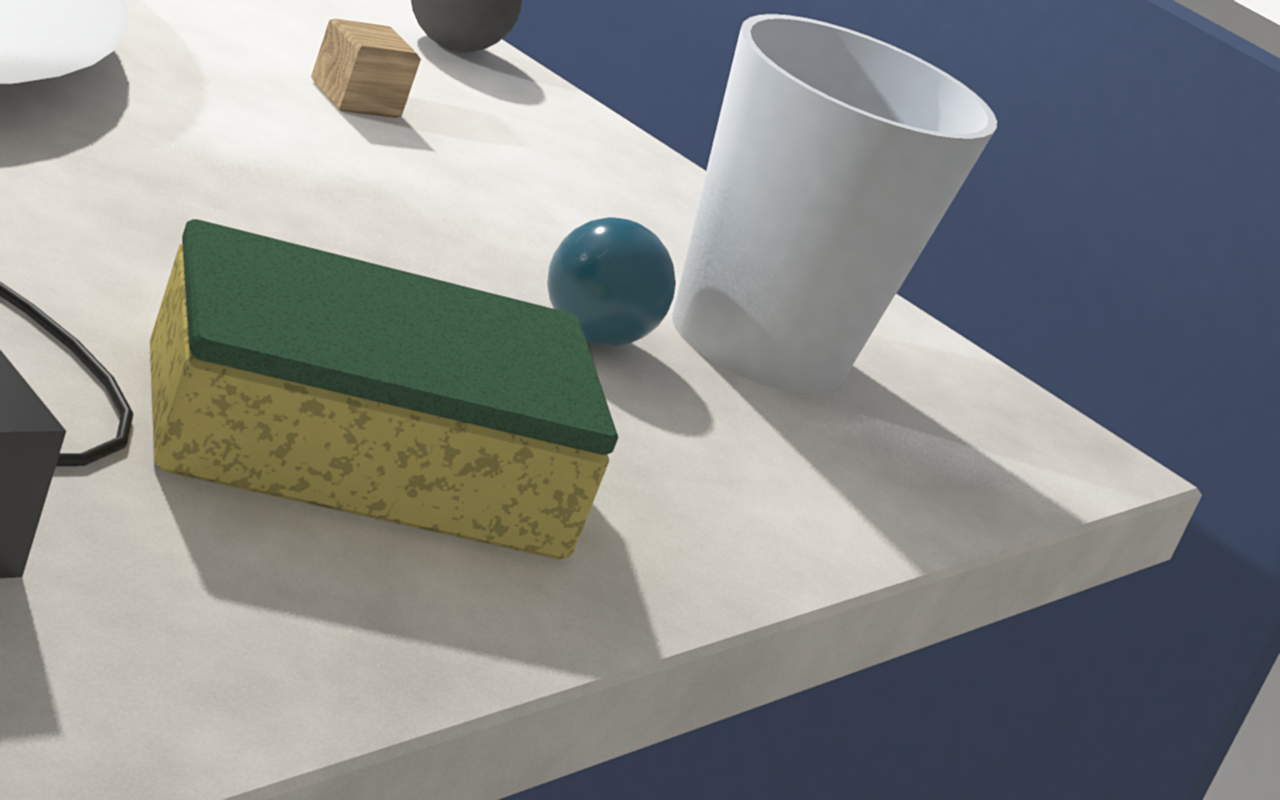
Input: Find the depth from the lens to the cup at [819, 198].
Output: Around 853 millimeters
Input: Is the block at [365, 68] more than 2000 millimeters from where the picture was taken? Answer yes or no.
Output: No
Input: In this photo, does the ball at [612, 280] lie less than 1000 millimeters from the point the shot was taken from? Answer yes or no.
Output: Yes
